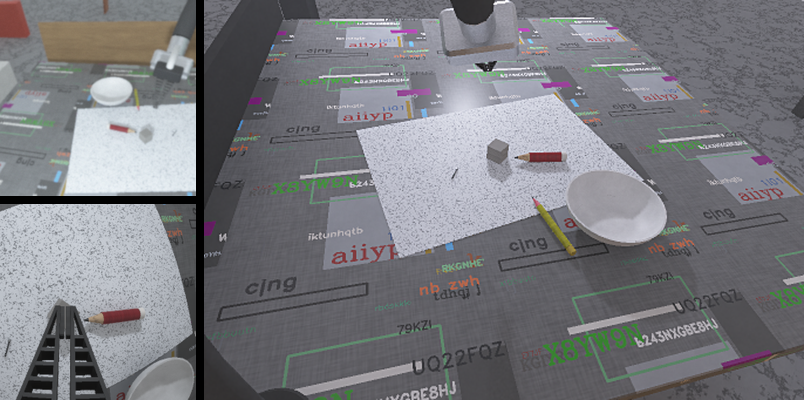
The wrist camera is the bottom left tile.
farther from viewpoint the marker seen at <117, 316> vs the bowl seen at <158, 394> - the bowl
distance from the marker seen at <117, 316> to the bowl seen at <158, 394> - 8 in
z offset point <135, 251> from point <40, 275> - 2 in
dist point <57, 259> to point <154, 253> - 7 in
Euclidean point <158, 265>–point <135, 251> - 2 in
camera-to-point <158, 265> distance - 12 in
closer to camera (point <154, 253> vs point <57, 259>) - point <57, 259>
camera range to point <105, 373> - 12 in
